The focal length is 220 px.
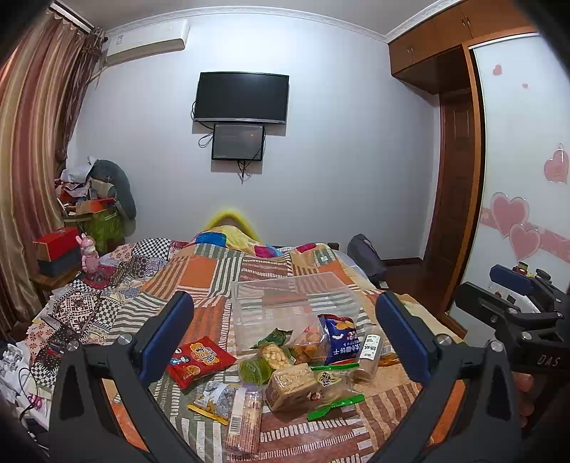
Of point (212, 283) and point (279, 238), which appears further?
point (279, 238)

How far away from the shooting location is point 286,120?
1.57 metres

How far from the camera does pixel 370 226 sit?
2018 millimetres

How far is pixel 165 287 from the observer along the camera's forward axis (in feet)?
2.10

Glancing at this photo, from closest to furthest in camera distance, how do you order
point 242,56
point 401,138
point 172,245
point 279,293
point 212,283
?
point 279,293, point 212,283, point 172,245, point 242,56, point 401,138

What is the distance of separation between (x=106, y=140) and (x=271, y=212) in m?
1.68

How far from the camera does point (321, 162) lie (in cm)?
176.6

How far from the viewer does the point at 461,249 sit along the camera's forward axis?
3.519ft

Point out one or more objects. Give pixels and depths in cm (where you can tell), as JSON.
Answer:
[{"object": "tube-shaped pack", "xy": [368, 358], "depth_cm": 30.0}, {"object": "green cup", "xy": [255, 370], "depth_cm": 28.0}, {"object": "bed", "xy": [200, 274], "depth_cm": 74.7}, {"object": "red packet", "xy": [200, 360], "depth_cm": 31.3}, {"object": "clear plastic bin", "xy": [292, 303]}, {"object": "blue chip bag", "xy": [338, 338], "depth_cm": 33.8}]

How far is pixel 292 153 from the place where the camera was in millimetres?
1705

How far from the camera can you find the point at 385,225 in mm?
2050

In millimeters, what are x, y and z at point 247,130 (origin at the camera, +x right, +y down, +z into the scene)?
(-292, -758, 1521)

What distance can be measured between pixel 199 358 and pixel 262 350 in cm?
11.8

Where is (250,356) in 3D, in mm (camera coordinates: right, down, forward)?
(-63, 230, 350)

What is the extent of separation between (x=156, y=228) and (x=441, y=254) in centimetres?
277.4

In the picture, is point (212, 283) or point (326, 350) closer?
point (326, 350)

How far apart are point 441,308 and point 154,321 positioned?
169.5cm

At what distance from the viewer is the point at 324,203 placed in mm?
1870
